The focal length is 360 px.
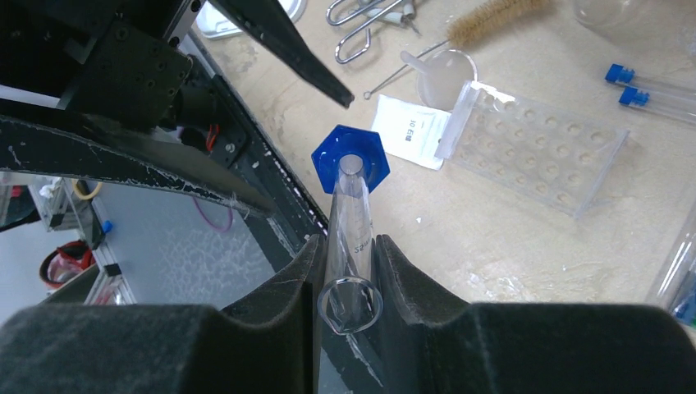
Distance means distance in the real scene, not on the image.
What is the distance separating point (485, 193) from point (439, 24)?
0.177m

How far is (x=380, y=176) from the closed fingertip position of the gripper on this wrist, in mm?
118

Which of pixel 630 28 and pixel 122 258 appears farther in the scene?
pixel 122 258

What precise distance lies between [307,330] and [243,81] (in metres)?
0.507

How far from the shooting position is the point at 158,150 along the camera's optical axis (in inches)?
5.84

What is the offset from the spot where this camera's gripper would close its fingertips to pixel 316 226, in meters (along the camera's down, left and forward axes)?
(0.016, 0.048, 0.316)

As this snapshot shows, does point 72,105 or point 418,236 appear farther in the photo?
point 418,236

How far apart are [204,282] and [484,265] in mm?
466

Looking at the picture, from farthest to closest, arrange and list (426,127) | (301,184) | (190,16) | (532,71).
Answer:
(301,184), (426,127), (532,71), (190,16)

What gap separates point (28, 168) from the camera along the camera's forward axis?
119mm

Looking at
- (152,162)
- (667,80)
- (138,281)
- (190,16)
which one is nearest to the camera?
(152,162)

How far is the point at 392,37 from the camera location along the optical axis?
38.9 cm

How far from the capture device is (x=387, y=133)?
1.312ft

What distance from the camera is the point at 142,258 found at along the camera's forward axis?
719 mm

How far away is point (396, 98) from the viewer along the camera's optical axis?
39.2cm

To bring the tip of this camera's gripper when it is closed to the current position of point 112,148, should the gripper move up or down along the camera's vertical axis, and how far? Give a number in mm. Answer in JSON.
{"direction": "up", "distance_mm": 35}

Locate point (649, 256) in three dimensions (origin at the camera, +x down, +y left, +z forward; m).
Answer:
(0.043, -0.237, 0.283)

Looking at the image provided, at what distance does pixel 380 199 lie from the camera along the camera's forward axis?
1.358 ft

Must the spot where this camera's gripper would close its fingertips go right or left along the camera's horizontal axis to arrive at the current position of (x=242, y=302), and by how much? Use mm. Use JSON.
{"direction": "left", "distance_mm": 22}

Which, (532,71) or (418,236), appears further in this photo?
(418,236)

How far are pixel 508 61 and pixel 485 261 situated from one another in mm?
191

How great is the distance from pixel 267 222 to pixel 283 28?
1.301ft

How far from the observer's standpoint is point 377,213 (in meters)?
0.419

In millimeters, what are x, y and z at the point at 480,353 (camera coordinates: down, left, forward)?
(16, -13, 38)

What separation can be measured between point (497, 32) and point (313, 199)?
28.0 cm

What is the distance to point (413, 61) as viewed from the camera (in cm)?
37.6

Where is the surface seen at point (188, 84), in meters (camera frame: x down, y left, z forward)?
(-0.191, 0.269, 0.573)
